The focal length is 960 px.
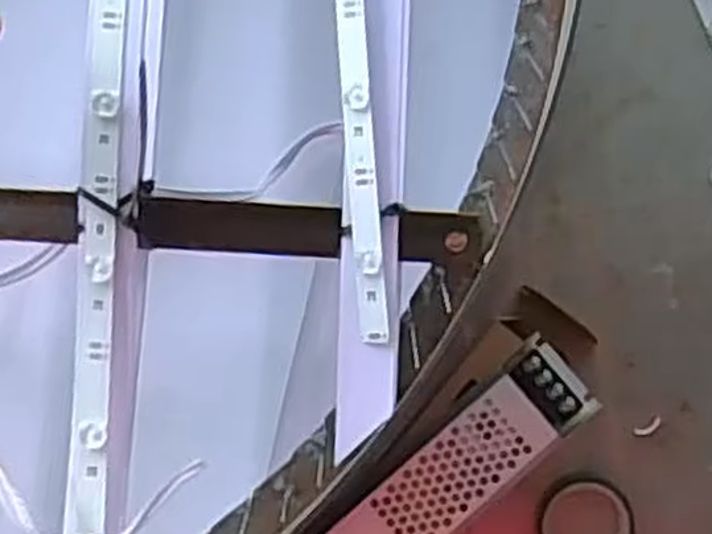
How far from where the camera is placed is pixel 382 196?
17.82 inches

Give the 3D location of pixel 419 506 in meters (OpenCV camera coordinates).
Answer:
(0.035, 0.125, 0.511)

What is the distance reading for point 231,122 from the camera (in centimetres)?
57.8

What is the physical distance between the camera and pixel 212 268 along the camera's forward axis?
0.55m

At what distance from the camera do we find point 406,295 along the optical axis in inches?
18.95

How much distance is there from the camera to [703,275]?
538 millimetres

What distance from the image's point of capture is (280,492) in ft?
1.59

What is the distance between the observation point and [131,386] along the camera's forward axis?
1.600 ft

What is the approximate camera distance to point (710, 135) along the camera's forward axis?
54.2cm

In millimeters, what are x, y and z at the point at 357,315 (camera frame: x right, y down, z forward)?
(3, 22, 457)

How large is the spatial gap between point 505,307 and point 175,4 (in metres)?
0.26

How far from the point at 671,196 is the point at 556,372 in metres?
0.13

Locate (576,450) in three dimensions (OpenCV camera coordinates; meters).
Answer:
(0.128, 0.105, 0.545)

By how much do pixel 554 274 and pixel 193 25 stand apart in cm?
25.8

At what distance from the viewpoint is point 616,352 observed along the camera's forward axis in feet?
1.78
